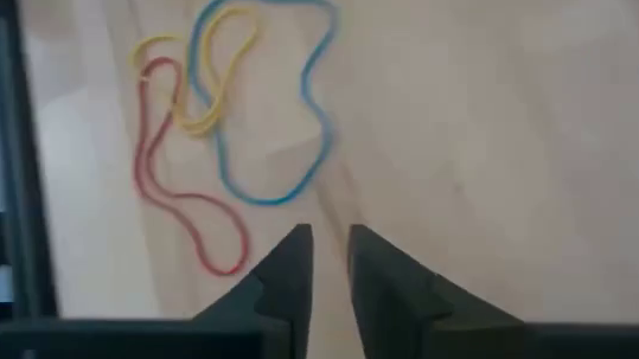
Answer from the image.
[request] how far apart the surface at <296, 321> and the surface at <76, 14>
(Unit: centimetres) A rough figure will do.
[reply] 28
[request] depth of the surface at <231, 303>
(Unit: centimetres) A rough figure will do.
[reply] 6
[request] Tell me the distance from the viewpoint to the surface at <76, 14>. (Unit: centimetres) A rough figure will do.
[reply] 25
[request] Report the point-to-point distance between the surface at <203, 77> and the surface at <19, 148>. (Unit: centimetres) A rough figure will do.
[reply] 14
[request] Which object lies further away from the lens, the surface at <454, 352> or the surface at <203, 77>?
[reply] surface at <203, 77>
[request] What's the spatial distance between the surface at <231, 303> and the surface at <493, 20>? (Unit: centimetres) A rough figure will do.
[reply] 19
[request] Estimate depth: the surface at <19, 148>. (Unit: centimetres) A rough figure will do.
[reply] 24
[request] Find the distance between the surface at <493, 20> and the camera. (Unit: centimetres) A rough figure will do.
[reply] 19
